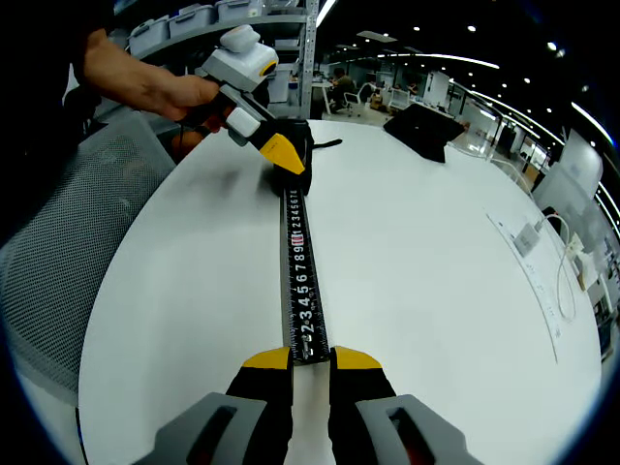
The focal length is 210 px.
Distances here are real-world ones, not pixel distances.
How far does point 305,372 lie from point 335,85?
15.645 ft

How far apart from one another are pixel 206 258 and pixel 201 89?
18.1cm

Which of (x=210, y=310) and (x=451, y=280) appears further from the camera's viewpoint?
(x=451, y=280)

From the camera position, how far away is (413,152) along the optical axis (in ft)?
1.390

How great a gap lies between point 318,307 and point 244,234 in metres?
0.113

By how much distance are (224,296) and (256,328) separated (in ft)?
0.128

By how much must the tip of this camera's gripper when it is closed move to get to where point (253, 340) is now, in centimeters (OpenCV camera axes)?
(-4.7, 0.5, 0.7)

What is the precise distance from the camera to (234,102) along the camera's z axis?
172 mm

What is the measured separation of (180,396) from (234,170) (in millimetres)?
306

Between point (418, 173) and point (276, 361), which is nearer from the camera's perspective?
point (276, 361)

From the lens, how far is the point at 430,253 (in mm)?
201

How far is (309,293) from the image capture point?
13.9 centimetres

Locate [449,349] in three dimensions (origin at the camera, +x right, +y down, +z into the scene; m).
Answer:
(0.115, 0.087, 0.130)

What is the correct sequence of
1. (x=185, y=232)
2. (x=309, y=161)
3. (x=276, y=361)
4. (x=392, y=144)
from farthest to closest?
(x=392, y=144), (x=309, y=161), (x=185, y=232), (x=276, y=361)

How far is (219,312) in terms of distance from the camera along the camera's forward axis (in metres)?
0.143

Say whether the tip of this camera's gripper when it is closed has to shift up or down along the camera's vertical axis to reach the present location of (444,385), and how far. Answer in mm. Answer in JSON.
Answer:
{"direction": "down", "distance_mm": 47}

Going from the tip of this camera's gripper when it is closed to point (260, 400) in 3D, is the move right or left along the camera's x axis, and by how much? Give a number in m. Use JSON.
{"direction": "left", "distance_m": 0.022}

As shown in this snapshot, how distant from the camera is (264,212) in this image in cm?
22.5

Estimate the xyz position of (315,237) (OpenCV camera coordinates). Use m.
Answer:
(0.002, -0.009, 0.204)

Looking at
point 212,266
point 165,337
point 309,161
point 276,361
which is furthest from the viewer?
point 309,161

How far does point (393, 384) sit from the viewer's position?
0.375 feet

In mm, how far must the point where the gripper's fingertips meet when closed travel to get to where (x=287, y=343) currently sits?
24

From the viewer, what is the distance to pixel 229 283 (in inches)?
6.37

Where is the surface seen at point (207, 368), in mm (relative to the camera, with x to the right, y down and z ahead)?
(-74, 86, 112)

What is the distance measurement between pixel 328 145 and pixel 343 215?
223mm

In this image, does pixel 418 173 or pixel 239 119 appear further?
pixel 418 173

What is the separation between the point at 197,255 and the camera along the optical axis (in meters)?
0.178
